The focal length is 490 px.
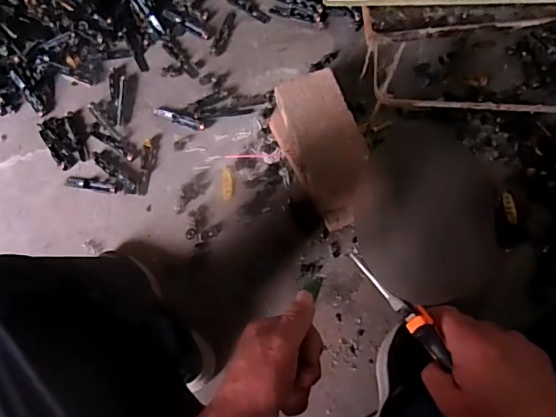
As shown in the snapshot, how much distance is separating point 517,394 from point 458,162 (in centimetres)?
53.2

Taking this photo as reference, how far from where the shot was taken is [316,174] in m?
0.760

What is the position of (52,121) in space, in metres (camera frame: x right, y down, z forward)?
(-0.411, -0.158, 0.846)

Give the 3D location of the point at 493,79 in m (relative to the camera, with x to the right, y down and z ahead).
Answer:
(0.363, -0.222, 0.870)

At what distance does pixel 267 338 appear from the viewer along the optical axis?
0.376m

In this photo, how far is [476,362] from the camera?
0.371m

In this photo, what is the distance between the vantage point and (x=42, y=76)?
85.8 centimetres

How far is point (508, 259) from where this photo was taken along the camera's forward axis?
79.3cm

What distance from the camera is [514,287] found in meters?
0.782

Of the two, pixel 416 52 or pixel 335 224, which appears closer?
pixel 335 224

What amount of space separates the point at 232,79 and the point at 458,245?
1.556ft

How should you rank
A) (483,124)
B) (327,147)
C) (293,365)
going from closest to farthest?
(293,365) → (327,147) → (483,124)

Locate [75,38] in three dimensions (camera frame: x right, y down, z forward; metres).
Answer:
(-0.377, -0.316, 0.861)

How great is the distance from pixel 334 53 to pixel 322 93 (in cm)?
15.1

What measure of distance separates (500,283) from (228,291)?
0.415 meters

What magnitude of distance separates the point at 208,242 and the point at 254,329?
42.8 centimetres

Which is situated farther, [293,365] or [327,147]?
[327,147]

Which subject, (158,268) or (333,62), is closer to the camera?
(158,268)

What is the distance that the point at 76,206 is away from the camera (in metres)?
0.817

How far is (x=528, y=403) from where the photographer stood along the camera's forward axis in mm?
351

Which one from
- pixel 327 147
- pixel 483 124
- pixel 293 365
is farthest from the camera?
pixel 483 124

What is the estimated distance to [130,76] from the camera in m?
0.878

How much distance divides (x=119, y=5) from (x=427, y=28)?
649mm
